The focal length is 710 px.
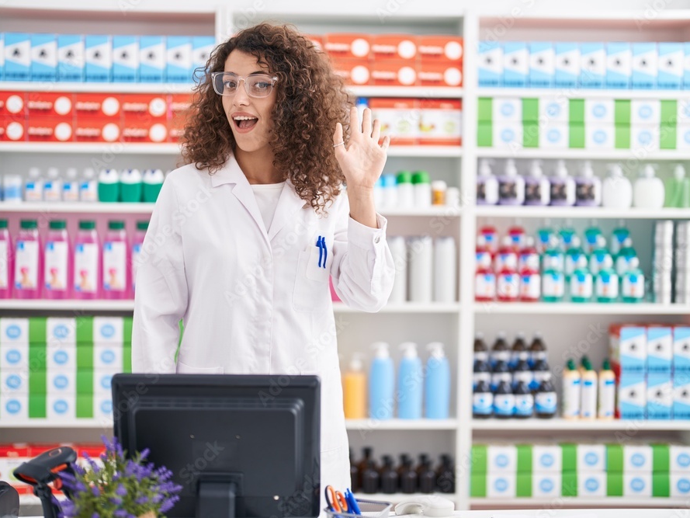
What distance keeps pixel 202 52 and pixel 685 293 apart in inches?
92.9

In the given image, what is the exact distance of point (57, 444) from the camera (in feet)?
10.0

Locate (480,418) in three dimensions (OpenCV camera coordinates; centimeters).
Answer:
(60, 71, 317)

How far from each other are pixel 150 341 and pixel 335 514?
27.2 inches

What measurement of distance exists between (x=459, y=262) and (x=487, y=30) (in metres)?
1.08

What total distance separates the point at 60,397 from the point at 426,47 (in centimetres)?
217

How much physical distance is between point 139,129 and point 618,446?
2530 millimetres

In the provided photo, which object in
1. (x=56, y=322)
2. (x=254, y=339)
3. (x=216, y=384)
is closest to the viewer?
(x=216, y=384)

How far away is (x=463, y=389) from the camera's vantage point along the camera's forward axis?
3.12 metres

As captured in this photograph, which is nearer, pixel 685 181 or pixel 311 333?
pixel 311 333

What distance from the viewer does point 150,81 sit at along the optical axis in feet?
10.0

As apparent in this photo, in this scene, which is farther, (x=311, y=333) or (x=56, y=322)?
(x=56, y=322)

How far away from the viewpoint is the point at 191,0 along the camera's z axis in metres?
3.26

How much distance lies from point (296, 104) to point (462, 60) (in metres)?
1.55

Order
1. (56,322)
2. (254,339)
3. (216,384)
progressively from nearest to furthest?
1. (216,384)
2. (254,339)
3. (56,322)

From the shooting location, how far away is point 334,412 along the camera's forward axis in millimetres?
1773

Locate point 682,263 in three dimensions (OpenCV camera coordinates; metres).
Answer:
(1.50, 0.02, 3.17)

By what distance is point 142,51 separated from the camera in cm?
304

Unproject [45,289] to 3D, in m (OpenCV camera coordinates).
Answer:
(-1.30, 0.13, 3.07)

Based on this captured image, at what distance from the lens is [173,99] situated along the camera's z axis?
3.05 metres

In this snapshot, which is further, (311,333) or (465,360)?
(465,360)

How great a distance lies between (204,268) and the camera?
1.71 metres

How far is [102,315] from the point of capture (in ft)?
10.8
